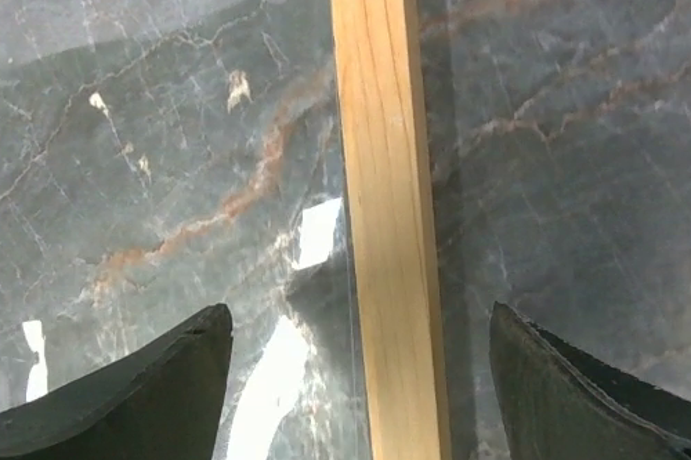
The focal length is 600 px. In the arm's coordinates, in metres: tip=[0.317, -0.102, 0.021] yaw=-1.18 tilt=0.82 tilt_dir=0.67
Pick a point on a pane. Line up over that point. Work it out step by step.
Pane: pixel (62, 141)
Where the gripper would land: (362, 313)
Error right in the picture ≈ -0.101 m
Error up in the picture ≈ 0.046 m
Picture right, in the arm's axes = (cos(yaw), sin(yaw)) = (cos(-1.18), sin(-1.18)) = (0.381, -0.925)
Picture up, in the arm's axes = (-sin(yaw), cos(yaw)) = (0.925, 0.381)
Move = error right * picture right + error up * picture up = -0.101 * (0.381, -0.925) + 0.046 * (0.925, 0.381) = (0.004, 0.111) m
New position = tip + move = (0.317, -0.102) + (0.004, 0.111) = (0.321, 0.009) m
Distance to move = sqrt(0.004^2 + 0.111^2) = 0.111 m
Lined up already (within 0.02 m)? 0.111 >= 0.02, so no
